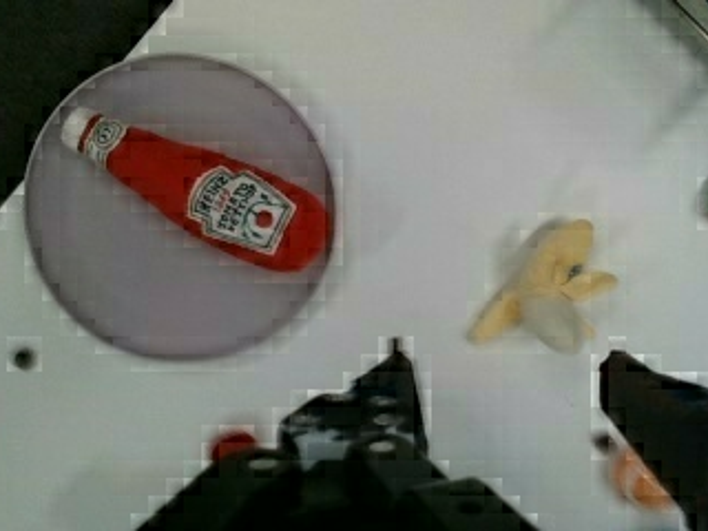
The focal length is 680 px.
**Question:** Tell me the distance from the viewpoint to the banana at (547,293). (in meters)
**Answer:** ~0.56 meters

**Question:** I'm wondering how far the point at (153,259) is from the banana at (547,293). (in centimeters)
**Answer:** ~32 centimeters

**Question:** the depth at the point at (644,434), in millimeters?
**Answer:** ~149 millimeters

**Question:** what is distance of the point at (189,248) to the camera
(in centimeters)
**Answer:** ~56 centimeters

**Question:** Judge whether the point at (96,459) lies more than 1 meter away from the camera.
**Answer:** nope

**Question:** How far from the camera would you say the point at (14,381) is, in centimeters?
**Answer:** ~57 centimeters

